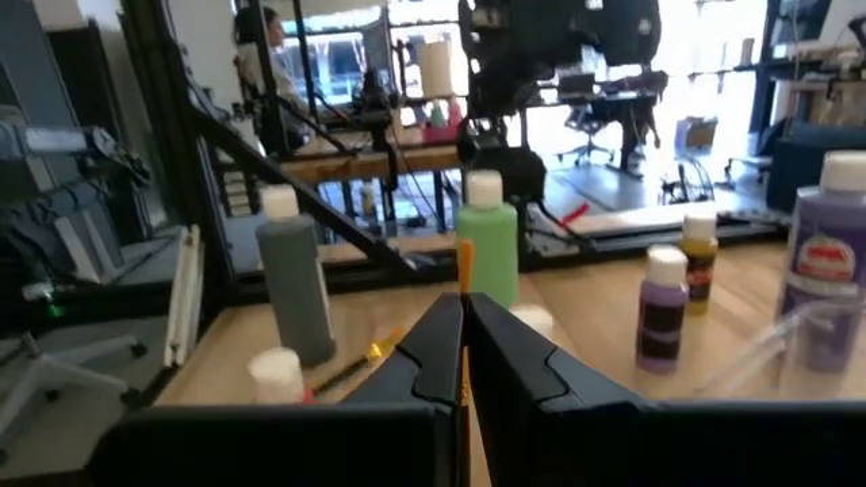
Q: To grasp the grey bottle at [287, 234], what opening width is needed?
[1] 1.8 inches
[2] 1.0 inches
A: [1]
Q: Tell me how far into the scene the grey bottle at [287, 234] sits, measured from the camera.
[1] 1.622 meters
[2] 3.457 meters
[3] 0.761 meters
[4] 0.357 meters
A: [4]
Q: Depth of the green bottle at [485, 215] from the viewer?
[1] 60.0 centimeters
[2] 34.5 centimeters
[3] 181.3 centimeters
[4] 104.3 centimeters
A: [2]
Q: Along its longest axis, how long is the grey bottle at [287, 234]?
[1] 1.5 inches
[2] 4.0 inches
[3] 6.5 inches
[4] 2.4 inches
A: [3]
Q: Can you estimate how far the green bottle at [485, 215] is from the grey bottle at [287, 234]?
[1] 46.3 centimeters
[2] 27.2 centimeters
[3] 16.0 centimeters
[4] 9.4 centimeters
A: [3]
